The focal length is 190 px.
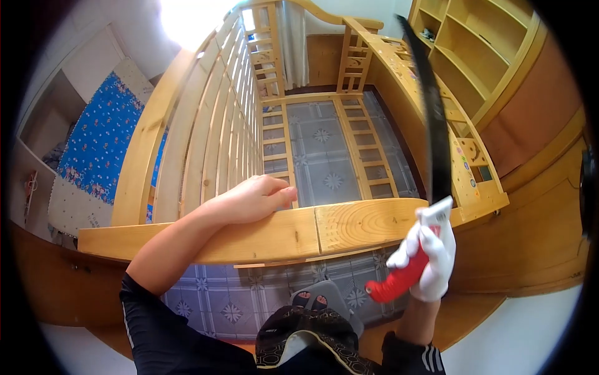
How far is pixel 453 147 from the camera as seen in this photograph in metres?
0.680

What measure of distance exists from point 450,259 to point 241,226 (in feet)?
0.948

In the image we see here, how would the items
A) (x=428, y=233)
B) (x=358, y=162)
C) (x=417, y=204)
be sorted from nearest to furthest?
(x=428, y=233) → (x=417, y=204) → (x=358, y=162)

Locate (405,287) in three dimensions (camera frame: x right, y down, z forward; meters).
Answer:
(0.145, 0.133, 0.220)

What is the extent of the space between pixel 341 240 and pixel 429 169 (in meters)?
0.152

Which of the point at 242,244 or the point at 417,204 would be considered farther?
the point at 417,204

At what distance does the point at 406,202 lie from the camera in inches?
11.59

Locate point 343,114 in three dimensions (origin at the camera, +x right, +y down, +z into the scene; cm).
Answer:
(51.2, -99.3, 226.6)

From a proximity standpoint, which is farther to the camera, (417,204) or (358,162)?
(358,162)

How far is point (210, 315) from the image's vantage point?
144.3cm

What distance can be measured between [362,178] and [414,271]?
1764 mm

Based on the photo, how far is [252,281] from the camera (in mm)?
1600

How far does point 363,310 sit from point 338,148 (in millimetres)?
1712

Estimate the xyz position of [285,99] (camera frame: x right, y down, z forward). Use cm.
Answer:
(-22.1, -121.4, 228.3)

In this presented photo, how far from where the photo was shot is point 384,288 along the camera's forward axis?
0.777ft

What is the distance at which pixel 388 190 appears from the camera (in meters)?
2.003

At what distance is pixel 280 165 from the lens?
2.042 metres

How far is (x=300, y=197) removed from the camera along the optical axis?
1927mm

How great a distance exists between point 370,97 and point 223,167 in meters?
2.387

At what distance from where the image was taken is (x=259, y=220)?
26.2cm

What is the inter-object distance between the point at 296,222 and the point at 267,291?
1.594 m

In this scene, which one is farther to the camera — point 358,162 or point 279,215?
point 358,162

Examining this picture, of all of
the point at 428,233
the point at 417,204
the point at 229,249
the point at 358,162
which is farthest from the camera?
the point at 358,162
